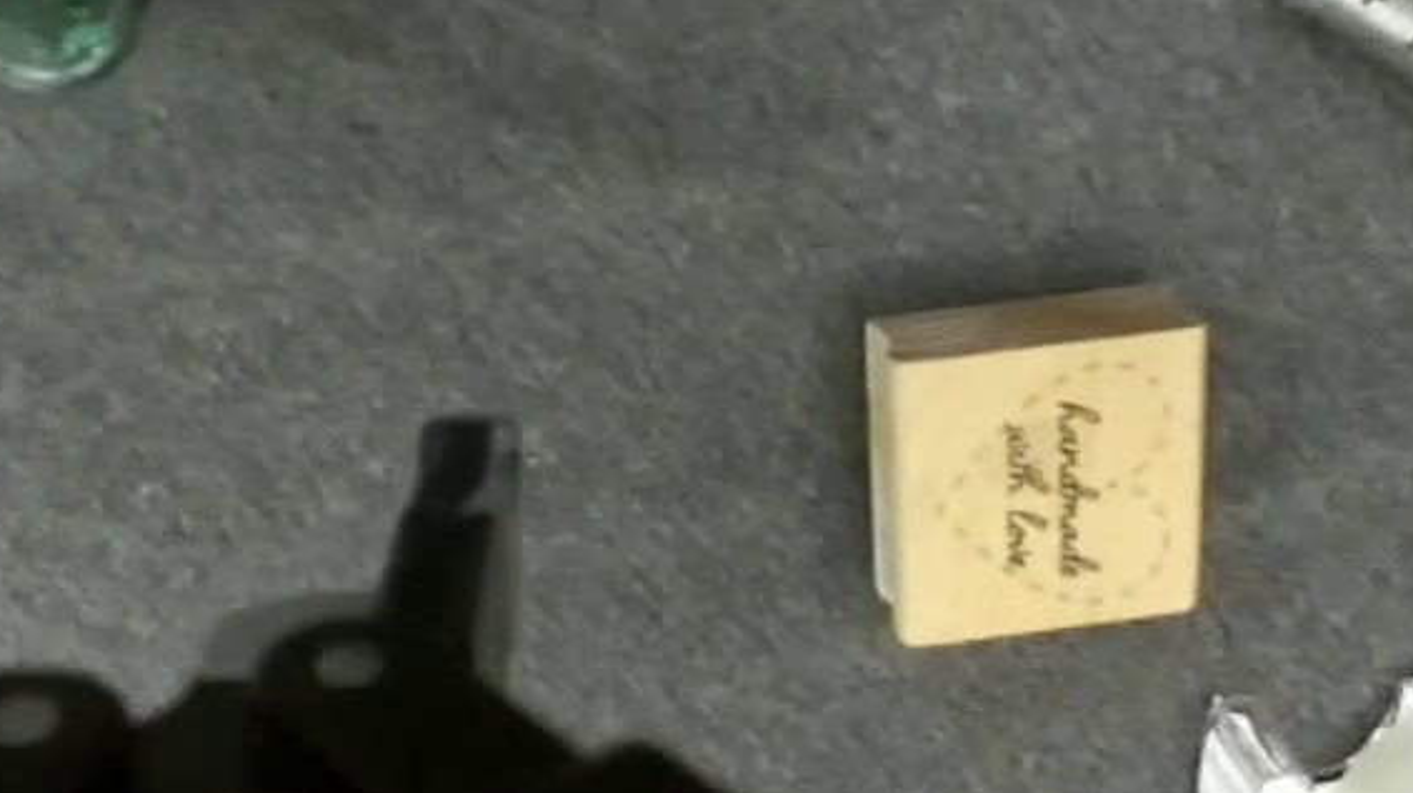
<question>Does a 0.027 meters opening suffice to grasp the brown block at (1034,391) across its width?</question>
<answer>no</answer>
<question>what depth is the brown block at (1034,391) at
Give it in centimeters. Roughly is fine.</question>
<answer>29</answer>
